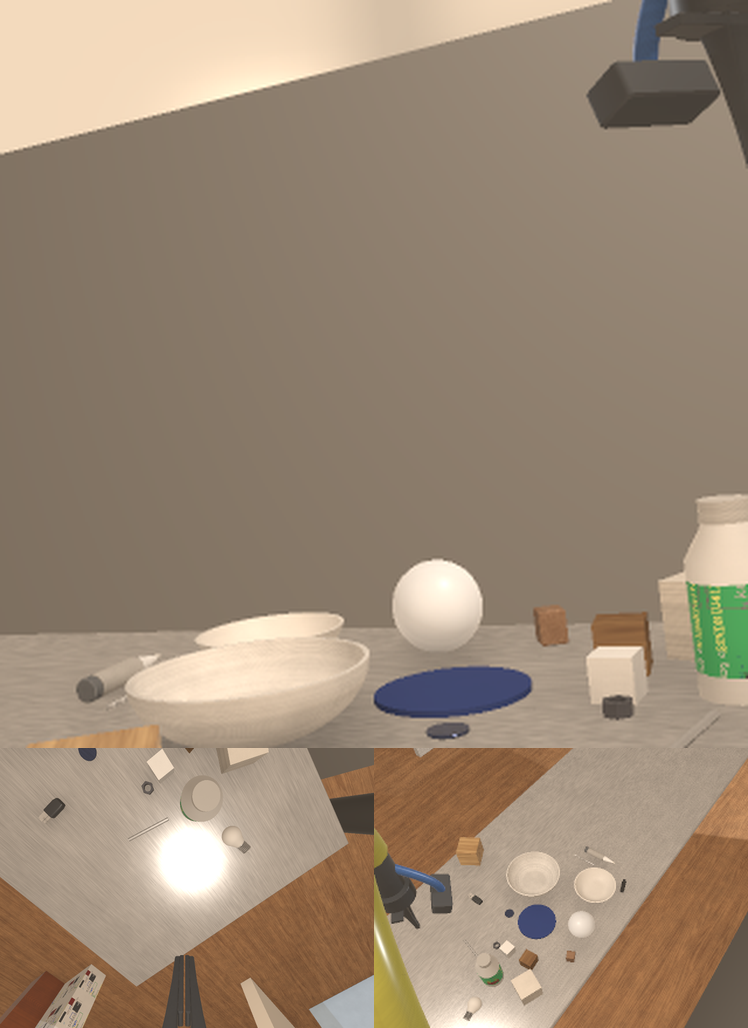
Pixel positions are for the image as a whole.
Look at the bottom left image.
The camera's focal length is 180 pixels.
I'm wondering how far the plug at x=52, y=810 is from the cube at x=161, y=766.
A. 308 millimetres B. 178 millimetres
B
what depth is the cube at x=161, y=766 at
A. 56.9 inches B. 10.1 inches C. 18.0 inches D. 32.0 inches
B
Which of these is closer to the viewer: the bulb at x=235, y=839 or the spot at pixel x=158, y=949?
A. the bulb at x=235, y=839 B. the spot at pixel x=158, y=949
A
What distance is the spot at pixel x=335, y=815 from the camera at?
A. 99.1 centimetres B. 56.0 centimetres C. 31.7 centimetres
C
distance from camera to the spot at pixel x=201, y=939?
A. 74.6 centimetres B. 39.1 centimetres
B
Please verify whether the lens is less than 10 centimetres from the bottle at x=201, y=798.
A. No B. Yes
A
